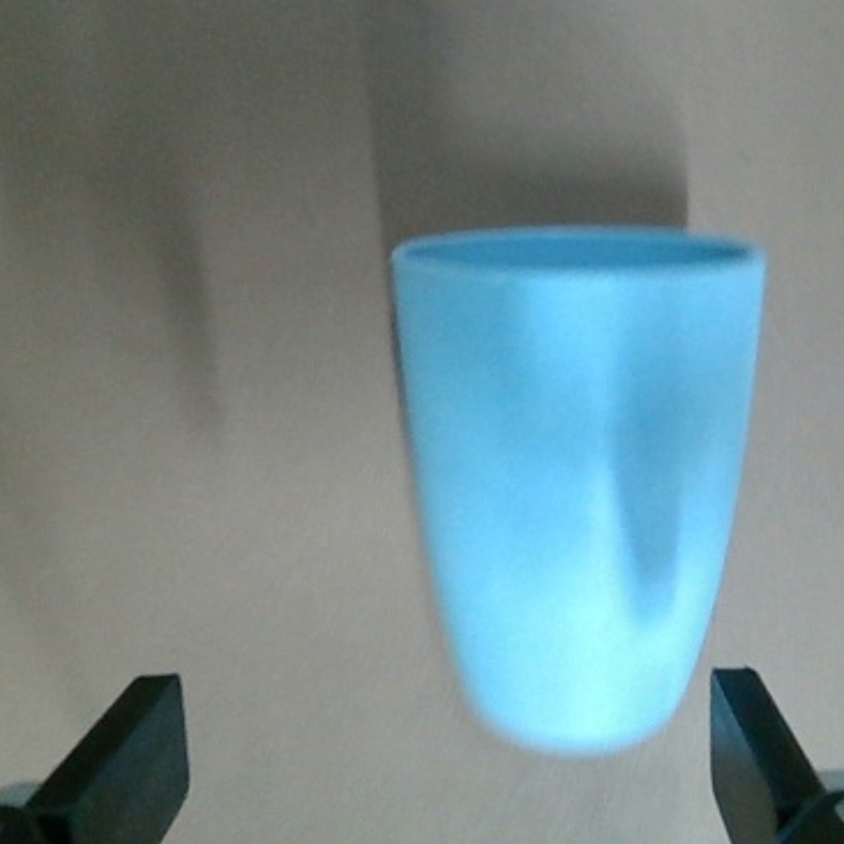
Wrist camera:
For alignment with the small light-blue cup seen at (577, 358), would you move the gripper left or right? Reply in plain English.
With the gripper as reference, the small light-blue cup seen at (577, 358) sits to the right.
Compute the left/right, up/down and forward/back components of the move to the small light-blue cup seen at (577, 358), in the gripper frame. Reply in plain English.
The hand-frame displacement from the fingertips to the small light-blue cup seen at (577, 358) is 2.5 cm right, 5.8 cm up and 2.1 cm forward.
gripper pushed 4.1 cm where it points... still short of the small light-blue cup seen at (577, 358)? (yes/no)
No.
